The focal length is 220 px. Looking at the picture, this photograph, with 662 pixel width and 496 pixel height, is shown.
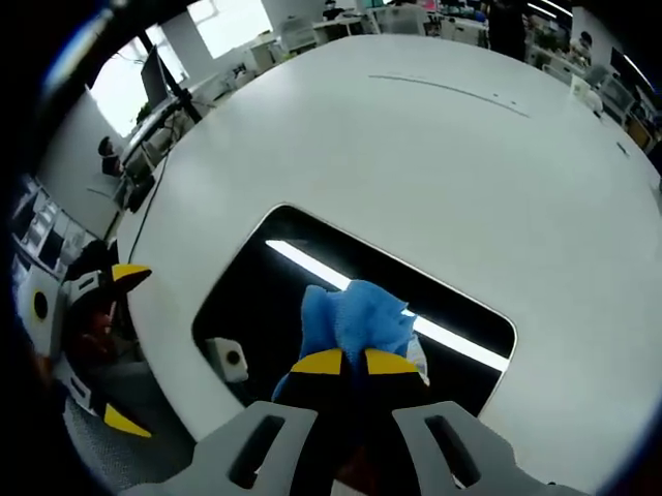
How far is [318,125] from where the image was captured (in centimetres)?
25.3

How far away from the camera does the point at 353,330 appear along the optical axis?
10.7cm

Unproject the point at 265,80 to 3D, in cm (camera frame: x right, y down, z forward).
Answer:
(-23.0, -50.0, 45.5)

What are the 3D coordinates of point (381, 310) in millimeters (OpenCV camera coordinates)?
(20, 32, 116)

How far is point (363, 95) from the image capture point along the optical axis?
0.273 metres

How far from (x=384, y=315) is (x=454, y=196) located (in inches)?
4.76

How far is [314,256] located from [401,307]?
7.6 centimetres

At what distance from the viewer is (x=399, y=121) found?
0.224 meters

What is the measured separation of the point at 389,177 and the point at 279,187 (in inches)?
4.38

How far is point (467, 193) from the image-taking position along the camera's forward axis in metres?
0.165

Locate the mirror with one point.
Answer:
(248, 300)

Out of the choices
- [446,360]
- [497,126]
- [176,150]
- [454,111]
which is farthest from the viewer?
[176,150]

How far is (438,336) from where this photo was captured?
121 mm

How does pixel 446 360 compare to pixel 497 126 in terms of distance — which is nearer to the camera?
pixel 446 360

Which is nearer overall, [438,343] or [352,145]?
[438,343]

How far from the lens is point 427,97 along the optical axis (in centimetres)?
24.4

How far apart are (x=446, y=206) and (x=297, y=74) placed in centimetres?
51.2

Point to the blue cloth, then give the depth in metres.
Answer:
[357,320], 0.109 metres

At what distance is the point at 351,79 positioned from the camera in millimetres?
316
